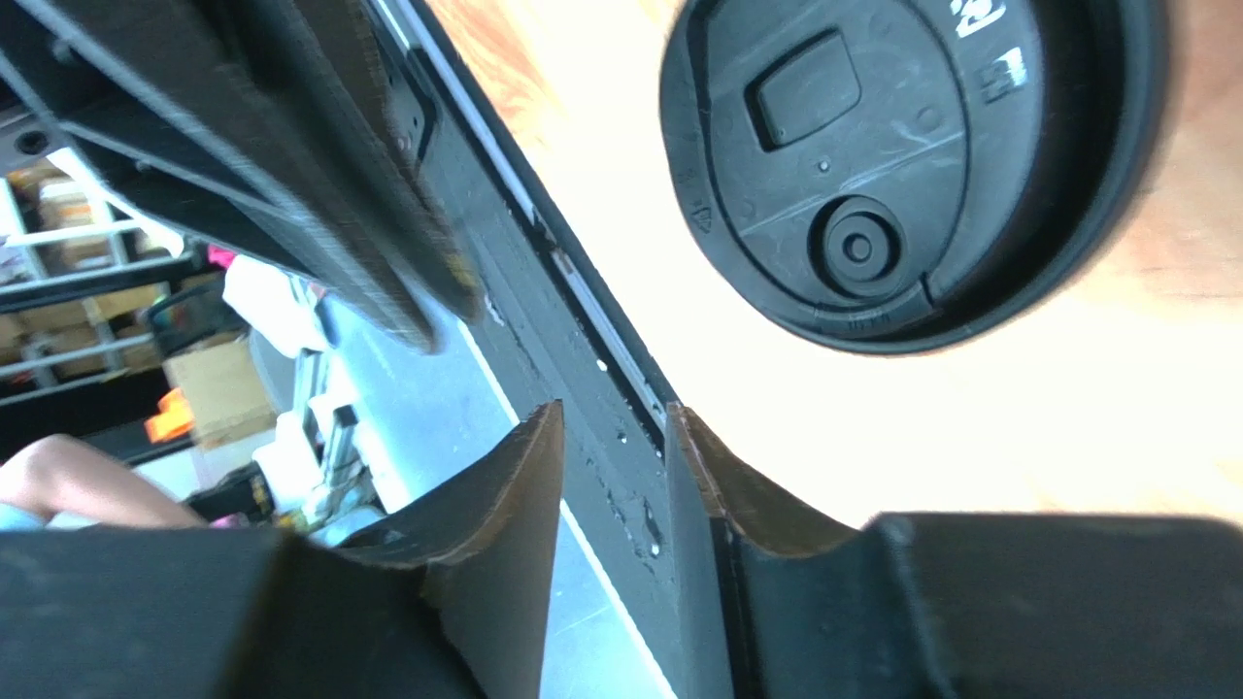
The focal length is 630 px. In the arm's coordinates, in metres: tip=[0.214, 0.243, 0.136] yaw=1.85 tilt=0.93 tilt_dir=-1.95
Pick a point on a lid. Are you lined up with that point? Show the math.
Lid: pixel (905, 161)
Where the gripper would land if lowered straight down: (859, 308)
Gap right in the image ≈ 0.054 m
Gap up in the image ≈ 0.061 m
Image right, in the arm's axes = (cos(yaw), sin(yaw)) = (cos(1.85), sin(1.85)) = (-0.276, 0.961)
Image up, in the arm's axes = (-sin(yaw), cos(yaw)) = (-0.961, -0.276)
Move = gap right · image right + gap up · image up = 0.054 · (-0.276, 0.961) + 0.061 · (-0.961, -0.276) = (-0.074, 0.035) m
Goal = tip + move = (0.214, 0.243) + (-0.074, 0.035) = (0.140, 0.278) m
Distance to move = √((-0.074)² + 0.035²) = 0.082 m
Lined up (within 0.02 m)? 0.082 ≥ 0.02, so no
